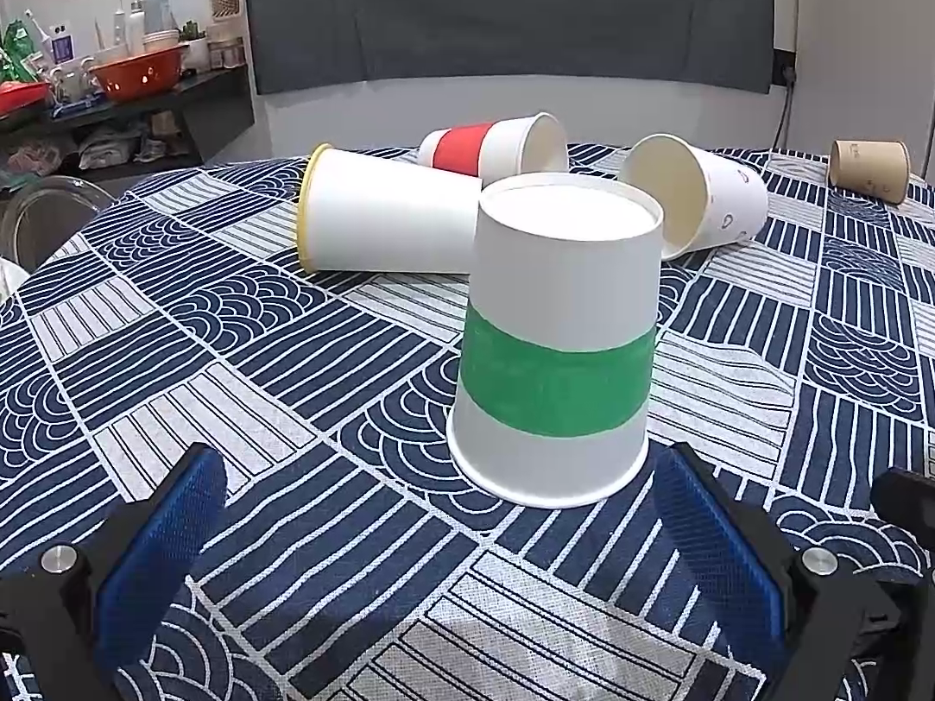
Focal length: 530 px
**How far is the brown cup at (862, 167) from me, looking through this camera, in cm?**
41.3

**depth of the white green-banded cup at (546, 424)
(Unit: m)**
0.150

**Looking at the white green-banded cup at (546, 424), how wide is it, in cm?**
5.7

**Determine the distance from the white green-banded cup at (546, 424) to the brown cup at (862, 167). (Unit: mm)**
522

